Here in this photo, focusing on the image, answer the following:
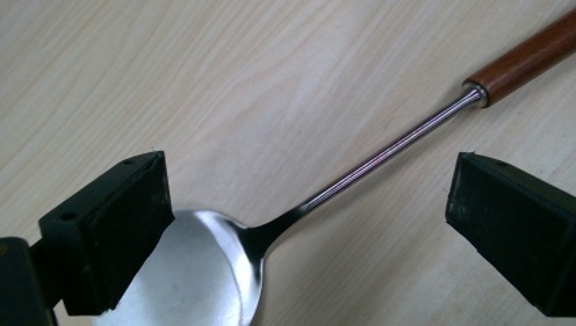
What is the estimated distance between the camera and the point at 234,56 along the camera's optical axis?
7.44 inches

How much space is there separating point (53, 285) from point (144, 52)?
18.5 cm

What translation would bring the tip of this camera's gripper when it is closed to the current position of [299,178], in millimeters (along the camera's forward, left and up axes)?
(53, 4, -7)

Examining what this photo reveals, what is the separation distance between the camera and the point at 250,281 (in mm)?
155

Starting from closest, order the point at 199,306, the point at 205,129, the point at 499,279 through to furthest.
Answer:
the point at 499,279 → the point at 199,306 → the point at 205,129

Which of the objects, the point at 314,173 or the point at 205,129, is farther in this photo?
the point at 205,129

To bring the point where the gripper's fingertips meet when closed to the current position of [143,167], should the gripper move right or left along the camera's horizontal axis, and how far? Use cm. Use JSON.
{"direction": "left", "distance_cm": 5.0}

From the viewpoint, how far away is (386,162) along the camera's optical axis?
0.510 feet

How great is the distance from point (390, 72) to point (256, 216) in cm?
11.0

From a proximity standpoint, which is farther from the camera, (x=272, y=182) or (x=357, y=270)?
(x=272, y=182)

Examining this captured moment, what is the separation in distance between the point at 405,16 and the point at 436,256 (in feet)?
0.432

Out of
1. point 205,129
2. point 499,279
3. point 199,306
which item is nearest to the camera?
point 499,279

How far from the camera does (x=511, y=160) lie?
0.142 metres

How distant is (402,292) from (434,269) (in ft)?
0.061

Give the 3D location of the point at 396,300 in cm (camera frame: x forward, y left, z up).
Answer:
(14.1, -5.2, -6.6)

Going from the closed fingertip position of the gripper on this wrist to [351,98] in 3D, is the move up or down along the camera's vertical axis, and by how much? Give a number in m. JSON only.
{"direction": "up", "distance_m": 0.039}

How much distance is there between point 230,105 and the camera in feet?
0.601

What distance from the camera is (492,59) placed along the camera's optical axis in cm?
15.2

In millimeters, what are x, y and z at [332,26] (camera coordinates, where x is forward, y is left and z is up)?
(178, -27, 83)

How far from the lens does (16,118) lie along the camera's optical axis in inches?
8.47

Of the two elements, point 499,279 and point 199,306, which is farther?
point 199,306

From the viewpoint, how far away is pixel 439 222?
0.144 metres

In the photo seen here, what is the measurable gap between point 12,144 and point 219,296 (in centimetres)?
19.0

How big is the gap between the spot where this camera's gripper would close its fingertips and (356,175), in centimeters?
5.0

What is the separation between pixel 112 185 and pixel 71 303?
0.026 metres

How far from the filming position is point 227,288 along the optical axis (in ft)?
0.519

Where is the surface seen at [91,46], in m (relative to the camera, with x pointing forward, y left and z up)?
(0.215, 0.145, 0.086)
